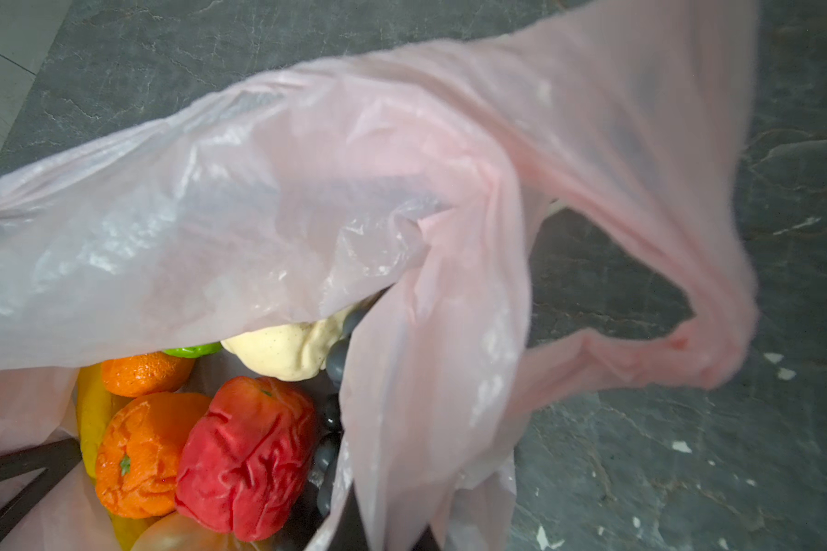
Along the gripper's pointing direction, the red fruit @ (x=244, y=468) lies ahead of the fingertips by 2.6 cm.
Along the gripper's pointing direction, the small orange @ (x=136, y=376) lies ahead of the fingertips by 8.4 cm.
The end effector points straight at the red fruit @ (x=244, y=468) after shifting 6.2 cm to the left and 4.6 cm down.
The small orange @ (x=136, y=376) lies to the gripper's left.
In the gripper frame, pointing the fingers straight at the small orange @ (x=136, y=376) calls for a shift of 15.1 cm to the left and 5.0 cm down.
